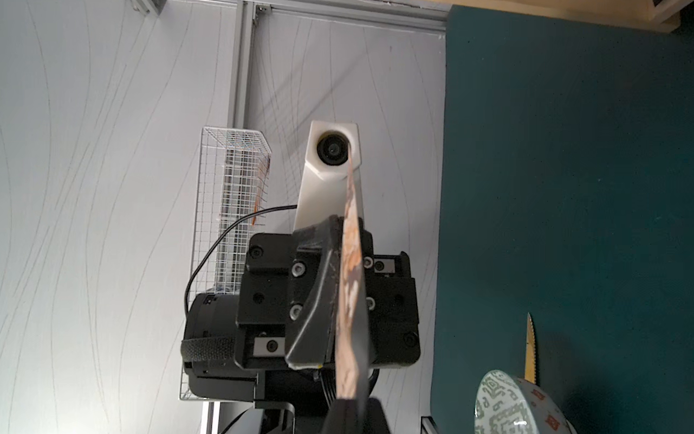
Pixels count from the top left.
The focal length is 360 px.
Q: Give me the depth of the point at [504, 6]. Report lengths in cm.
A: Approximately 22.9 cm
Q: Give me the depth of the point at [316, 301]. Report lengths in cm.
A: Approximately 16.5 cm
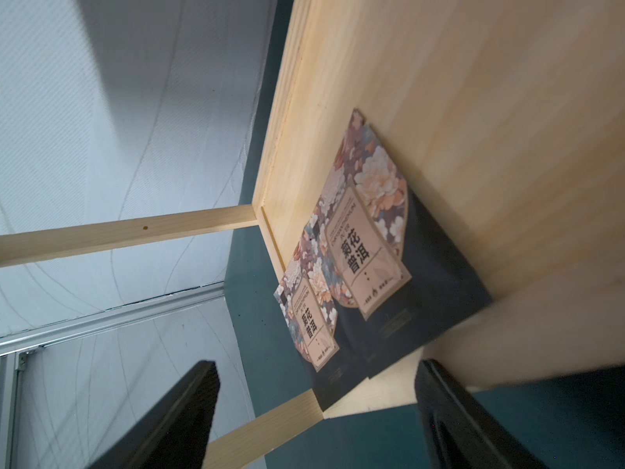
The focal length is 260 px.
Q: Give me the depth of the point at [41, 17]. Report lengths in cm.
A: Approximately 18.4 cm
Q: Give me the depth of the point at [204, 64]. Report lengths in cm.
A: Approximately 25.1 cm
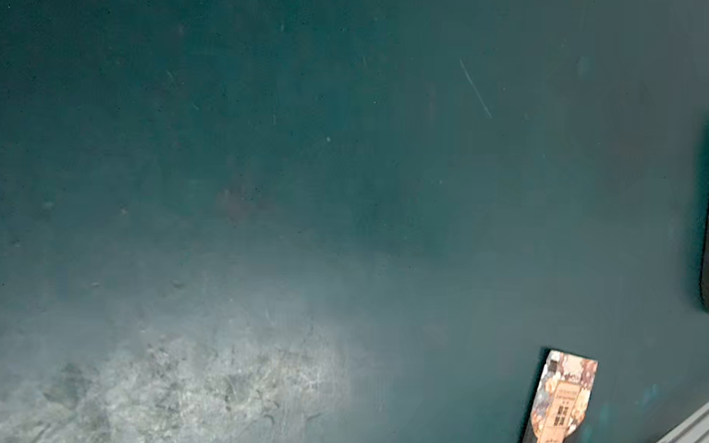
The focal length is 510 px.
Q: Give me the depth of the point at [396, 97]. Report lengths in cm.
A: Approximately 25.7 cm
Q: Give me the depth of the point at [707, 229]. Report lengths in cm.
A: Approximately 48.6 cm
